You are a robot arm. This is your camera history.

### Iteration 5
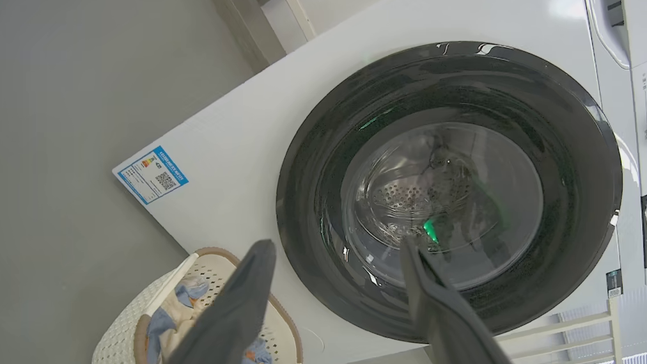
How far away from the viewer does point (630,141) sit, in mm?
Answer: 358 mm
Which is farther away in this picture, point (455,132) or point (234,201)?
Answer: Point (234,201)

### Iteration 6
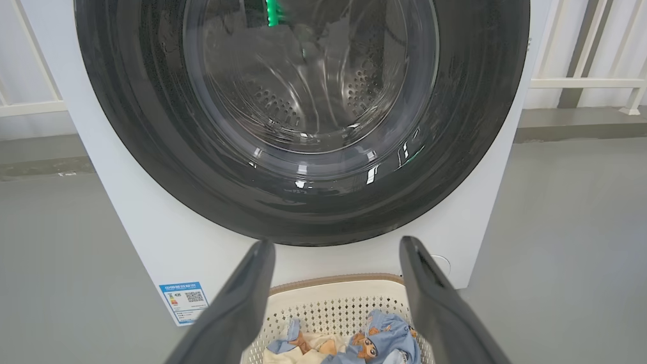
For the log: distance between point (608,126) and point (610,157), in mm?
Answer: 190 mm
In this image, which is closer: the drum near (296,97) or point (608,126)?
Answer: The drum near (296,97)
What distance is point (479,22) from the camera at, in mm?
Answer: 331 mm
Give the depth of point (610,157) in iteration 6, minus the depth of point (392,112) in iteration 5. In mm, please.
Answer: 673 mm
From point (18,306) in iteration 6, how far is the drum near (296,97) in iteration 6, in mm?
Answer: 752 mm

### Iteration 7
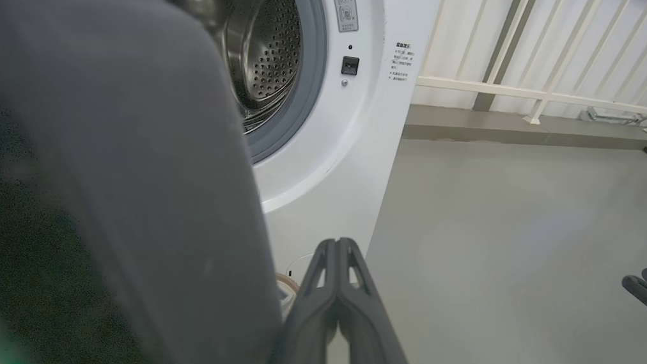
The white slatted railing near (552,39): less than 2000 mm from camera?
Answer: Yes

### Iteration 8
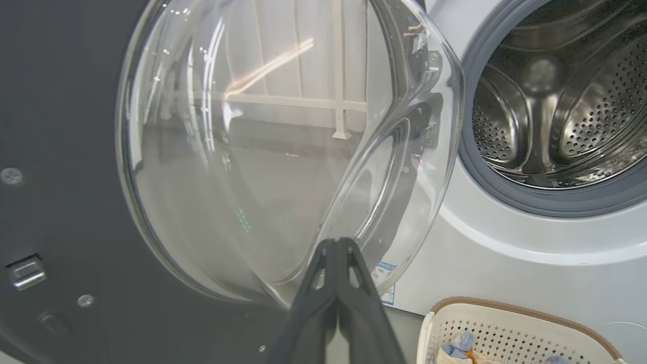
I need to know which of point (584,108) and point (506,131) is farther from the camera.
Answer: Point (506,131)

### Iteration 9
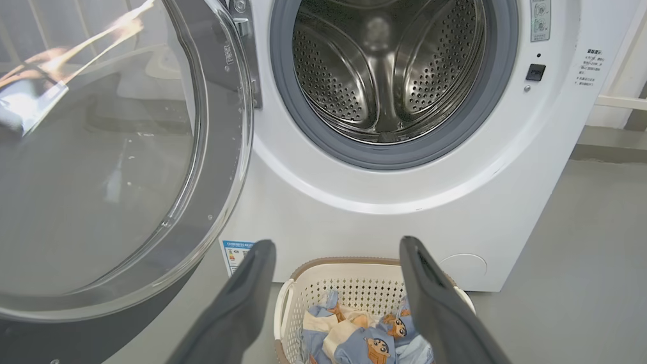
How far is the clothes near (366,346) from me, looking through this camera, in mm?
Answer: 478 mm
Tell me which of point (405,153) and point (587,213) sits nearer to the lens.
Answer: Point (405,153)
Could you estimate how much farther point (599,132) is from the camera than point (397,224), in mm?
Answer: 668 mm
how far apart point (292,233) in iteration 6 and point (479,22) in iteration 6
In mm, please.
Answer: 346 mm
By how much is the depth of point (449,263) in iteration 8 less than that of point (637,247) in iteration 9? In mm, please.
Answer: 195 mm
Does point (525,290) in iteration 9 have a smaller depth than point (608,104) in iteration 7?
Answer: Yes
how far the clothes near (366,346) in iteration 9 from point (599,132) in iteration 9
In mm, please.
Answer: 1373 mm
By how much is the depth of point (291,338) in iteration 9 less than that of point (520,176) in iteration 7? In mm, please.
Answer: 667 mm
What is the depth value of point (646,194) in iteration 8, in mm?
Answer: 378 mm
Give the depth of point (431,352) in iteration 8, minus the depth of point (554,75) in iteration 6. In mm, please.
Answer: -790 mm
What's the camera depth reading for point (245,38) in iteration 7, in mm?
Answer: 619 mm
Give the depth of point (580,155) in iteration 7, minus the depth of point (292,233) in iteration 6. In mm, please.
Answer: 912 mm
